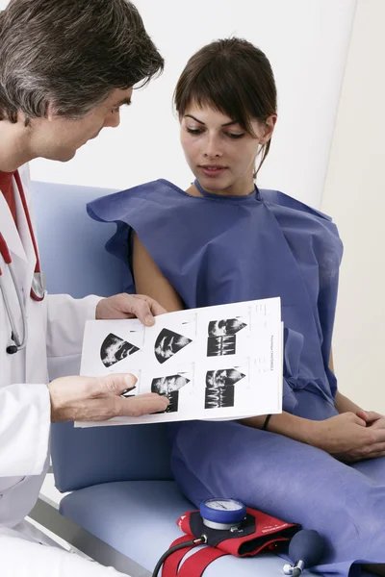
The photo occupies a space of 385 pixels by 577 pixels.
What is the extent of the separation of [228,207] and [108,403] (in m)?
0.75

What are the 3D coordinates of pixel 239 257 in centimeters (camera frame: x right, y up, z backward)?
(10, 7, -171)

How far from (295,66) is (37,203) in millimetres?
2025

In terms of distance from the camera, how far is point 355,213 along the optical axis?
11.6 ft

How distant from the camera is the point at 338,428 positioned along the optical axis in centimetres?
153

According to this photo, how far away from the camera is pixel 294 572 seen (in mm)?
1215

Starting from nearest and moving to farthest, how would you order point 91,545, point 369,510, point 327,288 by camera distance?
point 369,510 < point 91,545 < point 327,288

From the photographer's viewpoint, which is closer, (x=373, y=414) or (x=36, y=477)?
(x=36, y=477)

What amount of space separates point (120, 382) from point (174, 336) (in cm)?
24

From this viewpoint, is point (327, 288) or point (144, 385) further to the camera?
point (327, 288)

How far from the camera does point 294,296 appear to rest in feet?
5.74

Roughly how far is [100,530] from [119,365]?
33cm

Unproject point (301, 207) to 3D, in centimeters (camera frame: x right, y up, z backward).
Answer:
(28, 21, -205)

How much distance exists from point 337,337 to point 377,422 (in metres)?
1.99

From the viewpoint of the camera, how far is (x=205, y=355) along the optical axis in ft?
4.39

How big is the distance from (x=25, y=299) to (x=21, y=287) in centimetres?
2

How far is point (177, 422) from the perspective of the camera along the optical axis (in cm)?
158

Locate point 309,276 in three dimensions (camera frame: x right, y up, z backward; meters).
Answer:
(0.27, 0.03, -1.82)

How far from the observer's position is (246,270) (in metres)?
1.70

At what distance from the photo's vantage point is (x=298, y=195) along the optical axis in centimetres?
366

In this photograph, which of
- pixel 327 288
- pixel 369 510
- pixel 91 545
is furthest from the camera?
pixel 327 288

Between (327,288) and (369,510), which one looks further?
(327,288)

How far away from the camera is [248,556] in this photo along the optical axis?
1283 millimetres
